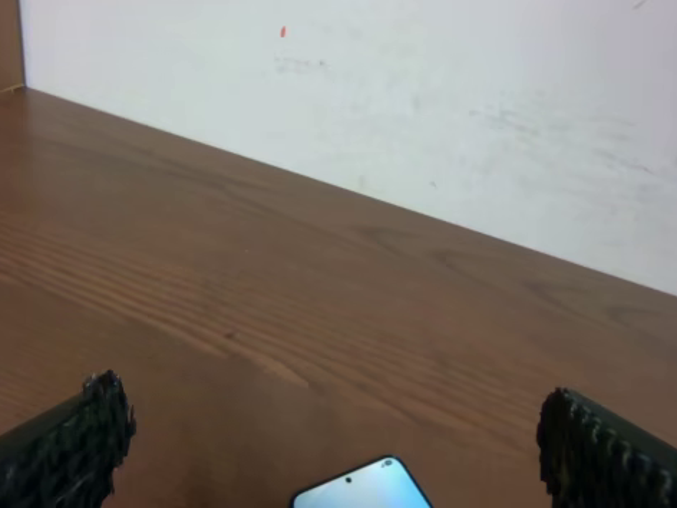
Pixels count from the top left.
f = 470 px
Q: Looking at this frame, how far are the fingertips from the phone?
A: 19.4 cm
